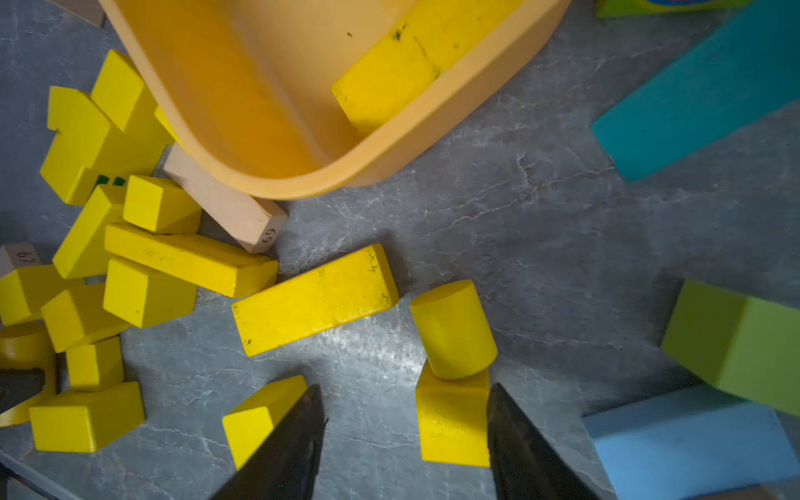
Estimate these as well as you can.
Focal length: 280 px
Input: In a photo editor, should I drag the yellow cube located at x=79, y=421 left or right to bring it horizontally closer to the yellow cylinder located at x=459, y=344?
Output: Right.
Input: If you cut the photo vertically between the yellow cube located at x=79, y=421 and the yellow cylinder located at x=459, y=344, would the yellow cylinder located at x=459, y=344 be on the left-hand piece?
Output: No.
Input: Sorting objects by depth in ascending order, with depth measured from the camera, which comes last, the yellow cube located at x=79, y=421 or the yellow cylinder located at x=459, y=344?
Output: The yellow cube.
Input: When handing tools across in bottom-to-top image order, which of the yellow cylinder located at x=459, y=344 or the yellow cube located at x=79, y=421 passes over first?
Output: The yellow cube.
